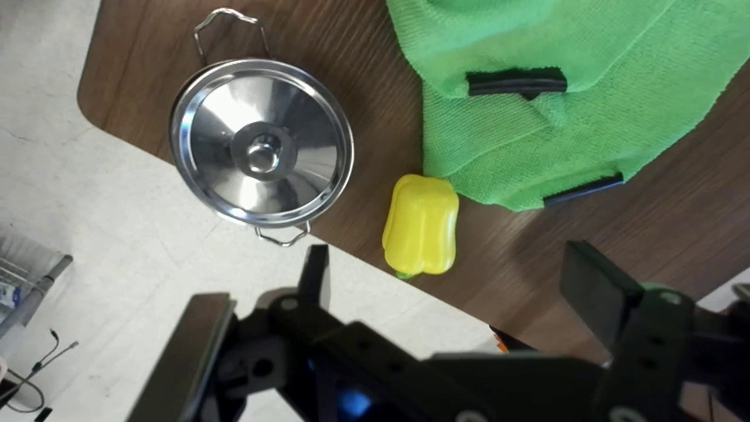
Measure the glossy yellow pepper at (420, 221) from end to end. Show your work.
Actual span ≈ 6.0 cm
Endpoints: (416, 274), (424, 176)
Apparent span = √((424 - 416)² + (274 - 176)²) = 98 px
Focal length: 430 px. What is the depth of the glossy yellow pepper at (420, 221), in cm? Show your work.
Depth = focal length · actual span / apparent span = 430 · 6.0 / 98 = 26.3 cm
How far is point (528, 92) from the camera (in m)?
0.21
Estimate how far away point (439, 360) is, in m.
0.09
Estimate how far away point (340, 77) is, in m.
0.24
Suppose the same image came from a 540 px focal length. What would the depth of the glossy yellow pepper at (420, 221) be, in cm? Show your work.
Depth = focal length · actual span / apparent span = 540 · 6.0 / 98 = 33.1 cm
